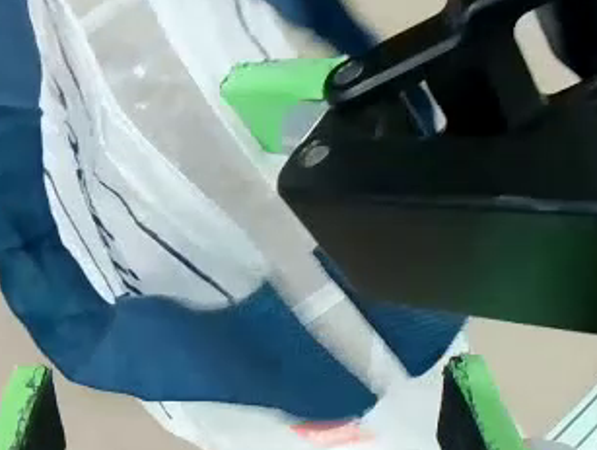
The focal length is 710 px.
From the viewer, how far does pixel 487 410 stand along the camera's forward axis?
0.400ft

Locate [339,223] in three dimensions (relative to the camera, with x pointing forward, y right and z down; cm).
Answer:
(9.9, 0.6, 0.0)

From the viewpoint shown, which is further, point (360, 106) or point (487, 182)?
point (360, 106)

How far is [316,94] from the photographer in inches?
4.65

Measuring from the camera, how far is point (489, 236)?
8.2 centimetres

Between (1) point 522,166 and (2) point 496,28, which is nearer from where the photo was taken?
(1) point 522,166

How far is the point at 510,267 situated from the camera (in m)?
0.084

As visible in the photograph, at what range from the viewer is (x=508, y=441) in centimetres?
11.3

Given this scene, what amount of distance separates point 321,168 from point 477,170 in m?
0.026

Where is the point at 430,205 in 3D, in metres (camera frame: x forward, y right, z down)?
(0.084, 0.016, -0.002)

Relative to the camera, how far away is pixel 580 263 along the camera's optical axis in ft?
0.249

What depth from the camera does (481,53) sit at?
0.327 ft

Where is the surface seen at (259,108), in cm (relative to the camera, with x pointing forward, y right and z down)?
(13.4, -0.7, -2.2)

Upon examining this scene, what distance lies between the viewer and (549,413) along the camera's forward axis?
19.62 inches

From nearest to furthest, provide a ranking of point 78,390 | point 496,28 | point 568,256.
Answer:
point 568,256
point 496,28
point 78,390

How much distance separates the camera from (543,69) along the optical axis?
50.2 cm

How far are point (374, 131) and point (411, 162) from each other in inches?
0.60

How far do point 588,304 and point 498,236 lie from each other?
0.015 m

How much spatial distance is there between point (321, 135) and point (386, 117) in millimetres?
10

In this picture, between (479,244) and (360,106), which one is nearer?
(479,244)

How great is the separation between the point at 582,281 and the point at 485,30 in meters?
0.041

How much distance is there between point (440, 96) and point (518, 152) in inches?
1.14

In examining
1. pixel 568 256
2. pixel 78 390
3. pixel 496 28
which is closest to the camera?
pixel 568 256
